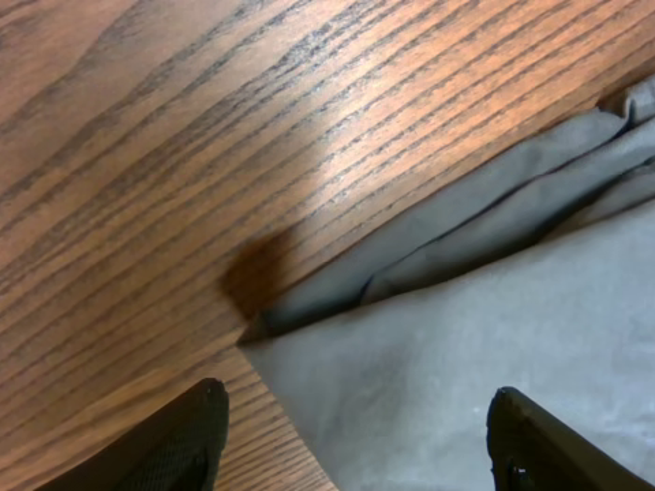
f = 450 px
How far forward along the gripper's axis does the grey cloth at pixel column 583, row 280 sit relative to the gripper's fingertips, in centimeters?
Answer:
9.8 cm
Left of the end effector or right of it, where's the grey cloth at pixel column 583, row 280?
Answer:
right
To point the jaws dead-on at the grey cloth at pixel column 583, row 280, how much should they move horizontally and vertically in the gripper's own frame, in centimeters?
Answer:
right by 9.8 cm / down by 2.7 cm
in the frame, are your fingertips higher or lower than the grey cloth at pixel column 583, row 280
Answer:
lower
